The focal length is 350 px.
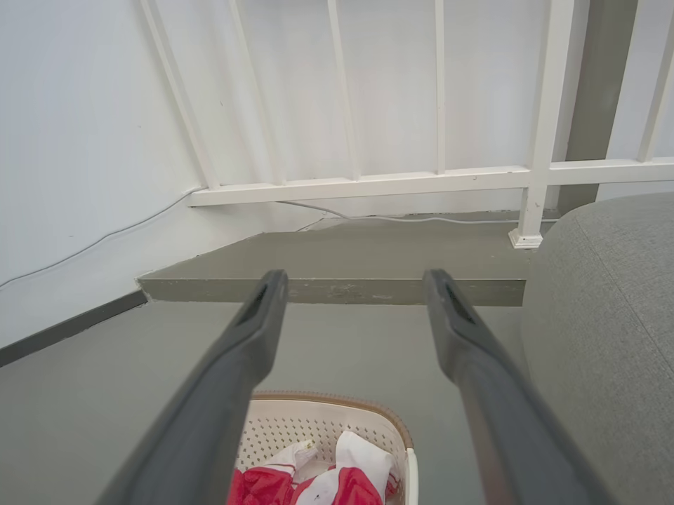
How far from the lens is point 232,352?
3.12 inches

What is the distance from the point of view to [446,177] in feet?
2.449

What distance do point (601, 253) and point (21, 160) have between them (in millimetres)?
1034

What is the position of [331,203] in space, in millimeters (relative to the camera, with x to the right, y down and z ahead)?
(-14, -152, 1074)

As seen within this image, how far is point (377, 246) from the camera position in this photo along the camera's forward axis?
89.8 centimetres

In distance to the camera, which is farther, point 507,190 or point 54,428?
point 507,190

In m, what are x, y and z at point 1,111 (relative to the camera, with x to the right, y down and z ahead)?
(-0.674, -0.284, 0.667)

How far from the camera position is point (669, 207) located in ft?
1.164

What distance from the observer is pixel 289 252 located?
0.937 meters

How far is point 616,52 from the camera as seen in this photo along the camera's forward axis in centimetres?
71.2

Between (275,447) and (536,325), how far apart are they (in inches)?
15.81

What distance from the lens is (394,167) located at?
101.1cm

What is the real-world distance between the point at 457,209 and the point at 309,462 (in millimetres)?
793

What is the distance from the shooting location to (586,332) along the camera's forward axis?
324 mm

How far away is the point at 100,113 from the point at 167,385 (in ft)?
2.001

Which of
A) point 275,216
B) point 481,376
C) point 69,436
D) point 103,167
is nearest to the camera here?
point 481,376

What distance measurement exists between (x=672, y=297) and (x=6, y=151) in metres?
1.083

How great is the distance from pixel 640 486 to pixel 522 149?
86.6 cm

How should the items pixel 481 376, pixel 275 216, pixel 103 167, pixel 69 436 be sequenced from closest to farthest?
pixel 481 376 → pixel 69 436 → pixel 103 167 → pixel 275 216

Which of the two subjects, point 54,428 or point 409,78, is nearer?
point 54,428

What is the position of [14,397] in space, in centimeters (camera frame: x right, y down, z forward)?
(-71.1, 32.0, 73.9)

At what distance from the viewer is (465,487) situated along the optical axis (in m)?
0.455

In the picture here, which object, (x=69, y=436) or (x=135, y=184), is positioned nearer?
(x=69, y=436)
